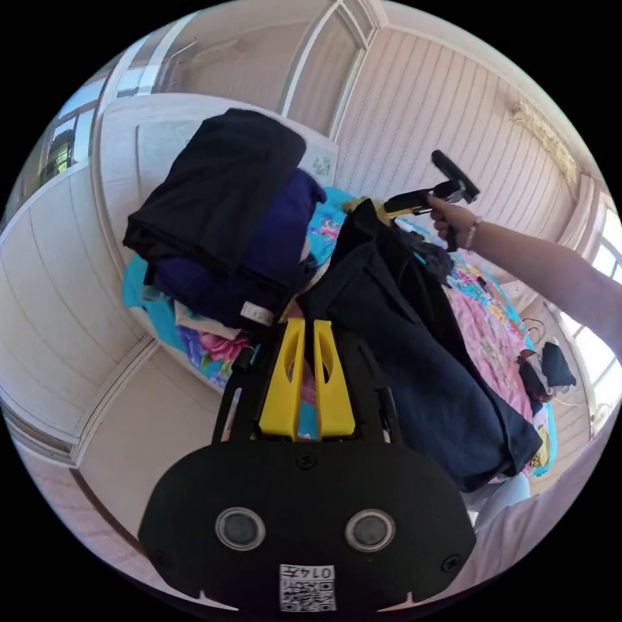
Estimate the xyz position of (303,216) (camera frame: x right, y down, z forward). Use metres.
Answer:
(-0.016, -0.166, 0.271)

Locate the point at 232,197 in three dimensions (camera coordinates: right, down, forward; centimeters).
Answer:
(-10.0, -14.8, 18.3)

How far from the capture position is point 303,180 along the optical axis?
261mm

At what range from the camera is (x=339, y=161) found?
61.25 inches

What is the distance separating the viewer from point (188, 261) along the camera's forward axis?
17.3 cm

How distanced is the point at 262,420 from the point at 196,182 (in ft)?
0.839

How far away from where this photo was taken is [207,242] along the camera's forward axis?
0.170 m

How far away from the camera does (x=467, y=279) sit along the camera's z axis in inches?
42.02

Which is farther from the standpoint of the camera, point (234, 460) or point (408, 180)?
point (408, 180)

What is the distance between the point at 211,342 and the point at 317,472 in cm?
38.9

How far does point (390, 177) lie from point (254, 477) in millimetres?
2278

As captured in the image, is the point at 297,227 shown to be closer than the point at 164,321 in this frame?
Yes

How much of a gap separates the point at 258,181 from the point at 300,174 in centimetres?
9.8

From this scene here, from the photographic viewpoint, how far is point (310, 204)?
0.286 meters

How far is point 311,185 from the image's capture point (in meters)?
0.276

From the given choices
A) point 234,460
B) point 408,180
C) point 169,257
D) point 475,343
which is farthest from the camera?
point 408,180

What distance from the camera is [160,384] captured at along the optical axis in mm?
748

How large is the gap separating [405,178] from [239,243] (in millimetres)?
2139

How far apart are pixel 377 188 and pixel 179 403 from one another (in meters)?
2.494

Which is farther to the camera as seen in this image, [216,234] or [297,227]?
[297,227]

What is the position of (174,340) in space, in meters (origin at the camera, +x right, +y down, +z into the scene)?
(-0.340, 0.054, 0.370)

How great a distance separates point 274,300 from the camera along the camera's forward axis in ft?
0.800

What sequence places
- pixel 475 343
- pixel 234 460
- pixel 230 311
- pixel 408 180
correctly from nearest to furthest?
pixel 234 460 → pixel 230 311 → pixel 475 343 → pixel 408 180
